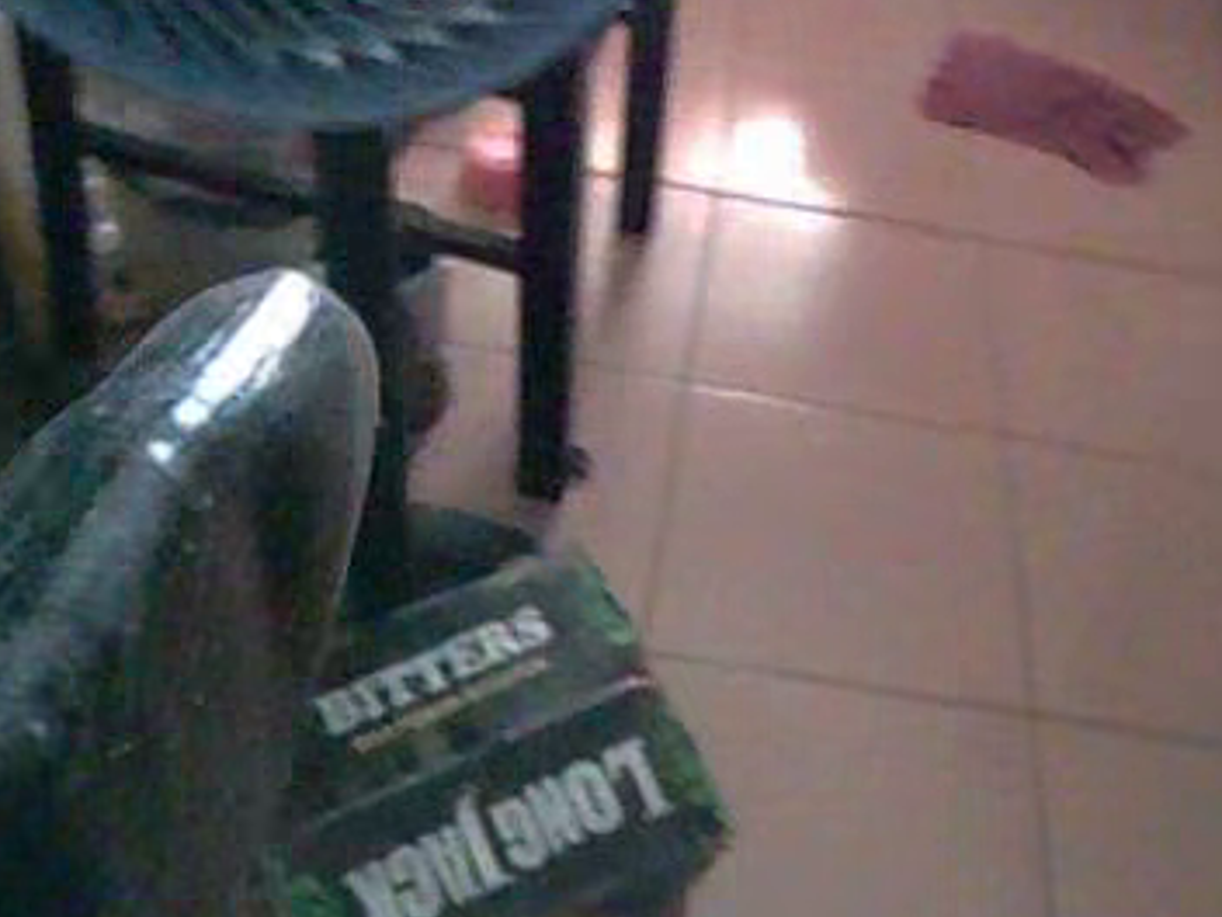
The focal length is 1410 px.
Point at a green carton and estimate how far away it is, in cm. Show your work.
Location: (501, 807)
Edge pixels: (275, 902), (659, 692)
Apparent size = sqrt((659 - 275)^2 + (902 - 692)^2) = 438 px
Actual size ≈ 21.8 cm
Depth = focal length * actual size / apparent size = 1410 * 21.8 / 438 = 70.2 cm
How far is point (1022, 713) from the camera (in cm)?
94.9
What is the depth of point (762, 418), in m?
1.13
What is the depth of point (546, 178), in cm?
86.0
